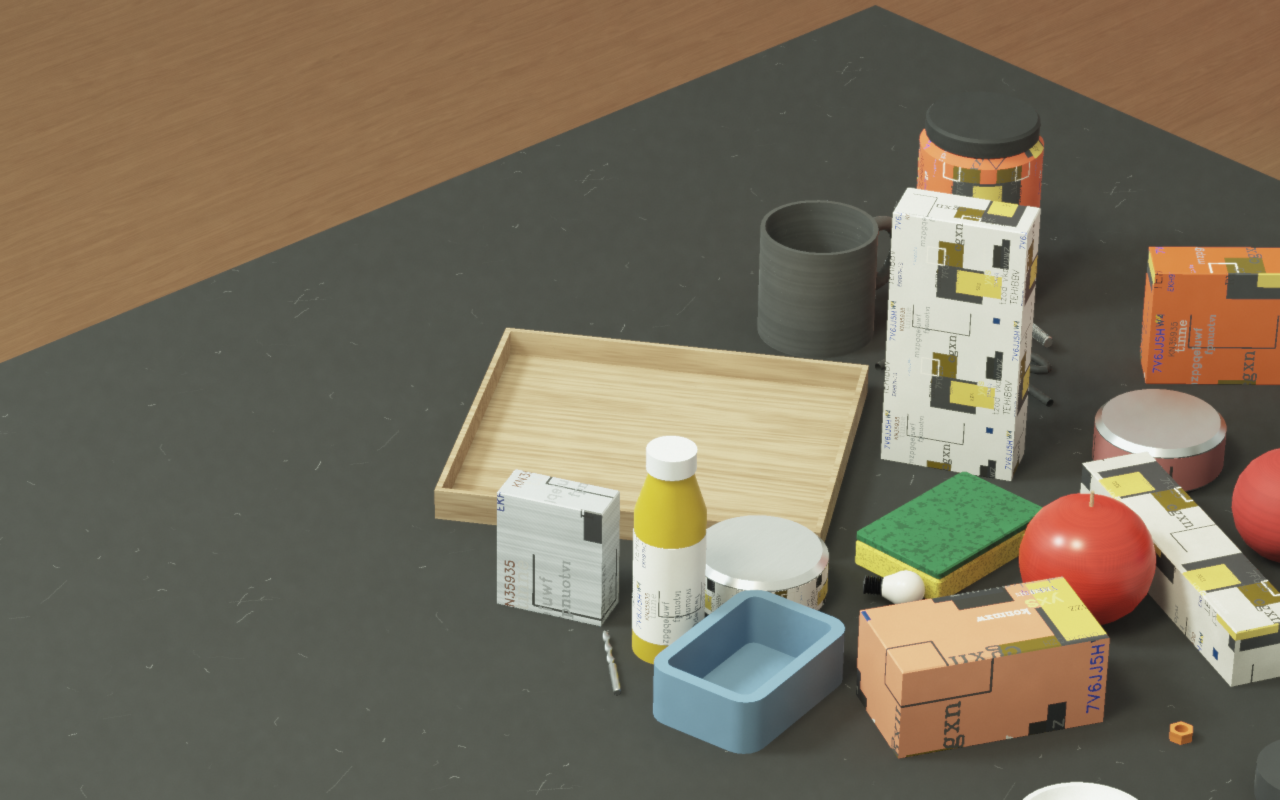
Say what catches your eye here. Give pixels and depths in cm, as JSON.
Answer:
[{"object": "box", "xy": [558, 547], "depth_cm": 263.4}, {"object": "bulb", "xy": [896, 587], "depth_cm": 266.3}]

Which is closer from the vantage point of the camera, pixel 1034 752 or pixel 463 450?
pixel 1034 752

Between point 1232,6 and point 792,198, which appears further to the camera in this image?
point 1232,6

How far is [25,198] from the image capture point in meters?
4.98

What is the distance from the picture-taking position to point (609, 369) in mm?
2921

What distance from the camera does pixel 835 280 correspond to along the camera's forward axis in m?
2.92

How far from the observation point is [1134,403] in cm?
282.7

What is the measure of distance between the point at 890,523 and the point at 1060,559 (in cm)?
13.8

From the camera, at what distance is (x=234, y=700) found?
2.58m

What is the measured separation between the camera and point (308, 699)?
2.58m

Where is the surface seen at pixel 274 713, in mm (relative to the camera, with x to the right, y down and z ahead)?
(-216, 185, 2566)

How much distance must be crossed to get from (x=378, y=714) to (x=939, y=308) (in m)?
0.47

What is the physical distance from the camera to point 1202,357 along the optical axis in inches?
114.54

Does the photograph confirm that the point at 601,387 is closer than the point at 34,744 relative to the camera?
No

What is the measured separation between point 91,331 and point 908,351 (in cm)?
57.5

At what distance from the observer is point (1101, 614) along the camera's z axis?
262.9cm

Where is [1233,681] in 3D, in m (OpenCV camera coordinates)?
(0.356, 0.169, 2.602)

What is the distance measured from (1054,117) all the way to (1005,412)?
0.54 metres
